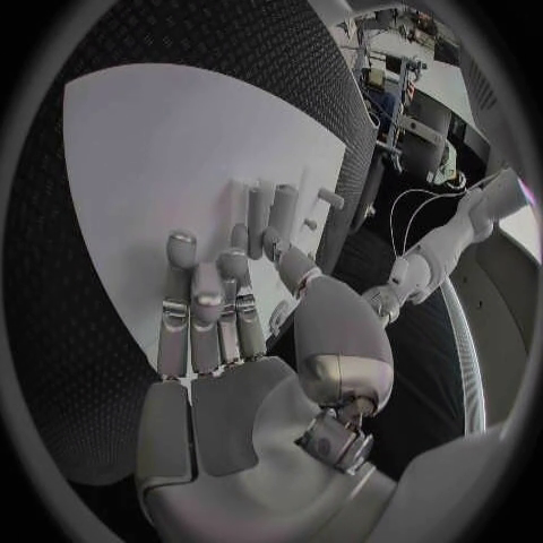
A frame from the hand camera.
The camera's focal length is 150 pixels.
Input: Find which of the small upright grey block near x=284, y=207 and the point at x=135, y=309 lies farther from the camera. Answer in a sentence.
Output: Of the small upright grey block near x=284, y=207 and the point at x=135, y=309, the one sitting further away is the small upright grey block near x=284, y=207.
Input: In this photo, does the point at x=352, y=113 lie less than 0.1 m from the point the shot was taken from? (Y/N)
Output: N
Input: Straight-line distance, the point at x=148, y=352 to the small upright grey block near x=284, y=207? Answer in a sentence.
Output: A string stretched from the point at x=148, y=352 to the small upright grey block near x=284, y=207 would measure 177 mm.
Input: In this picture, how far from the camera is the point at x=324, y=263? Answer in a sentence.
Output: Seen from the camera, the point at x=324, y=263 lies at a depth of 540 mm.
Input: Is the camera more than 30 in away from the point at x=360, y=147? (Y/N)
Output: N
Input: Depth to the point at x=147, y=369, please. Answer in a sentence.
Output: Relative to the camera, the point at x=147, y=369 sits at a depth of 124 mm.
